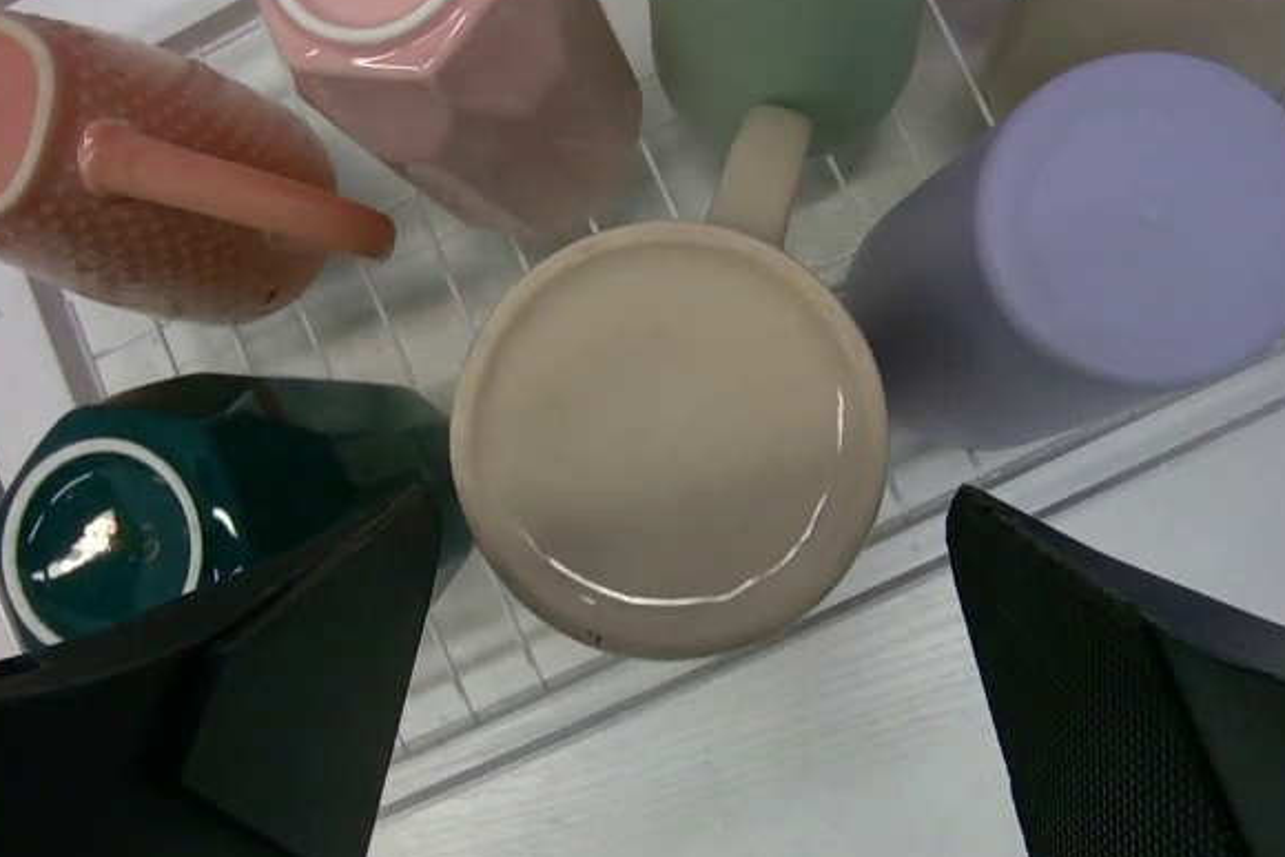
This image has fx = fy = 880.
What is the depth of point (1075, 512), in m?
0.319
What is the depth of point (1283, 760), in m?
0.063
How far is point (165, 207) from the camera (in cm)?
22.4
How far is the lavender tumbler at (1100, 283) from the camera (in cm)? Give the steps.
Actual span ≈ 5.7 cm
Edge pixels: (1034, 95), (1142, 400)
Apparent span = √((1142 − 1034)² + (400 − 95)²) = 324 px
Distance from the camera = focal length × actual span / apparent span = 880 × 5.7 / 324 = 15.5 cm
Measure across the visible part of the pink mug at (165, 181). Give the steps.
Actual span ≈ 7.2 cm
Edge pixels: (131, 307), (198, 63)
Apparent span = √((198 − 131)² + (307 − 63)²) = 253 px
